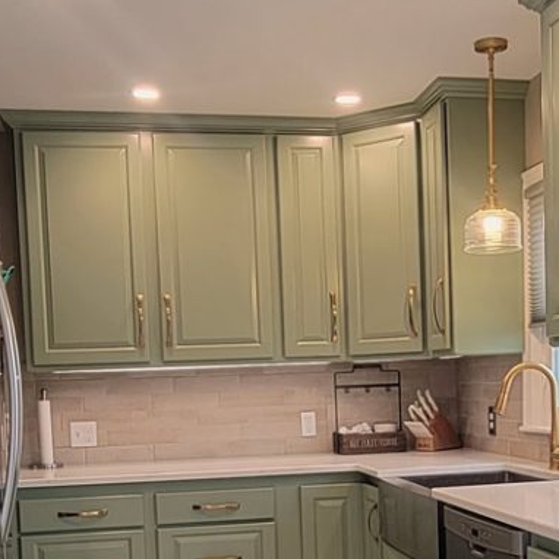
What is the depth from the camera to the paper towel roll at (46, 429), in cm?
395.5
